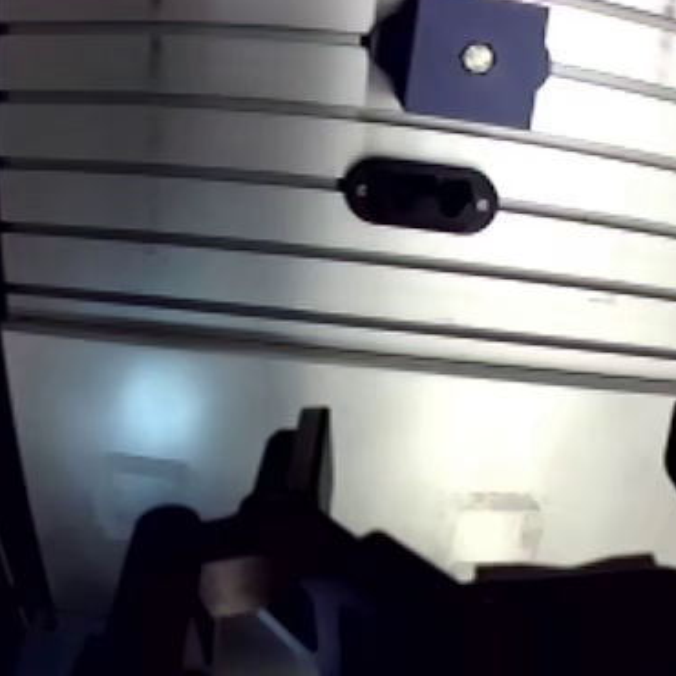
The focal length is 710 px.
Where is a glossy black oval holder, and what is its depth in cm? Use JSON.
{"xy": [422, 196], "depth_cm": 45.7}
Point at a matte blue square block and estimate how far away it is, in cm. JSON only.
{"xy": [433, 75], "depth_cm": 37.2}
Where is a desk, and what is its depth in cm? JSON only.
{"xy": [559, 428], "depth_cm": 54.9}
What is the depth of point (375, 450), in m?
0.553
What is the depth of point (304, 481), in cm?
13.2
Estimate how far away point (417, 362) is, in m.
0.527
